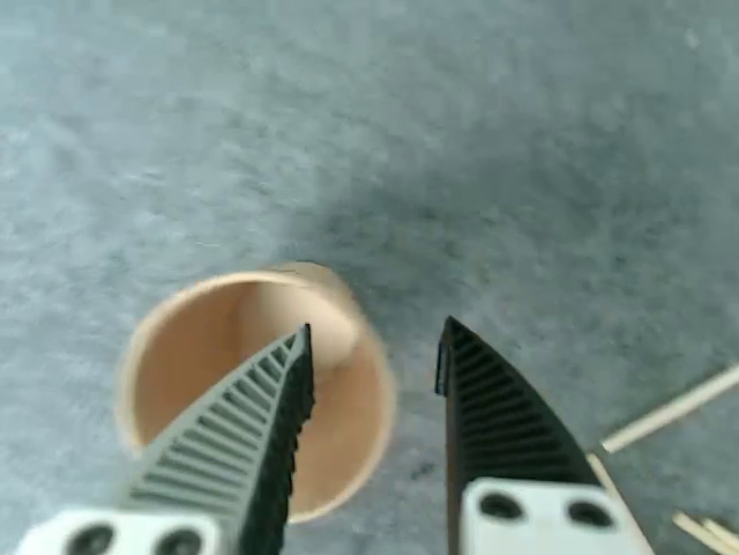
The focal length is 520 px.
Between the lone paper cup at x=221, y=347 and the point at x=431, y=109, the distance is 12.5cm.
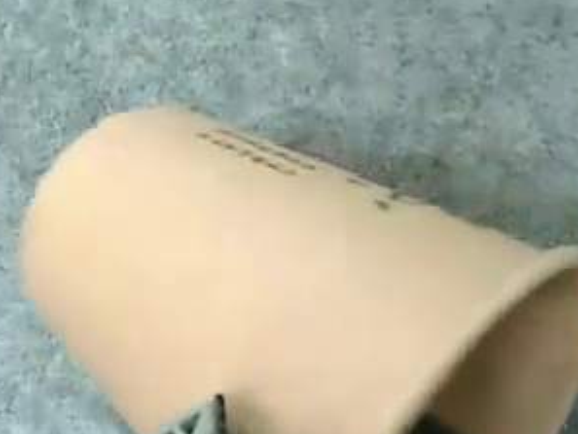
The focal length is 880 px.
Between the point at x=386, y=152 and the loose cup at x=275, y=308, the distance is 6.8cm.
